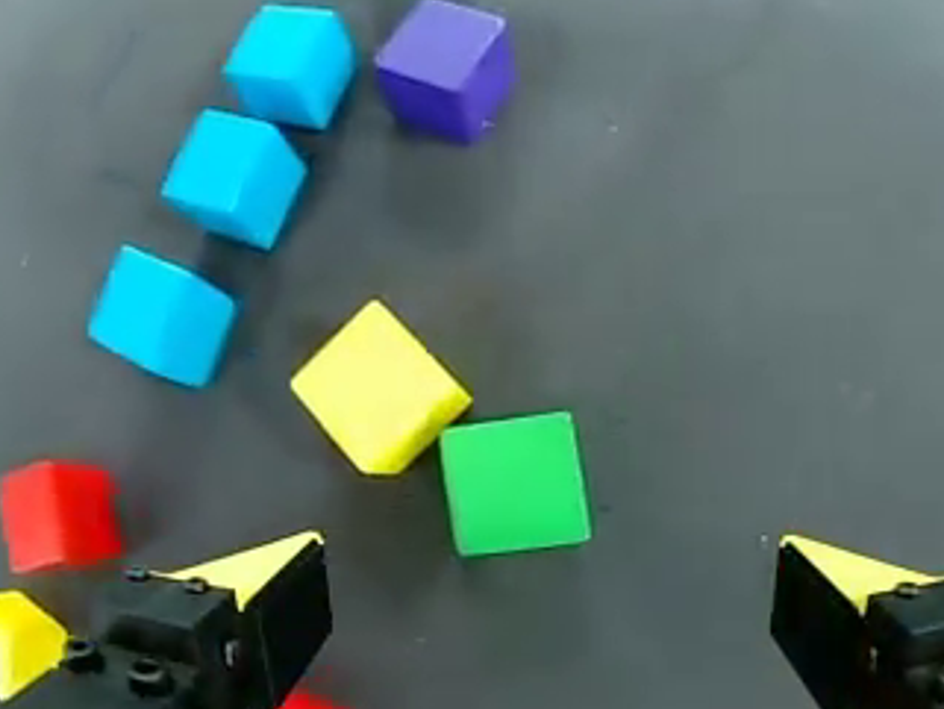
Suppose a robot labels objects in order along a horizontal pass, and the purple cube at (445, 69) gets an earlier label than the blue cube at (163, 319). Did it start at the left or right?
Right
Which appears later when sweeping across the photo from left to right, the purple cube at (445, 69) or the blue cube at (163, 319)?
The purple cube
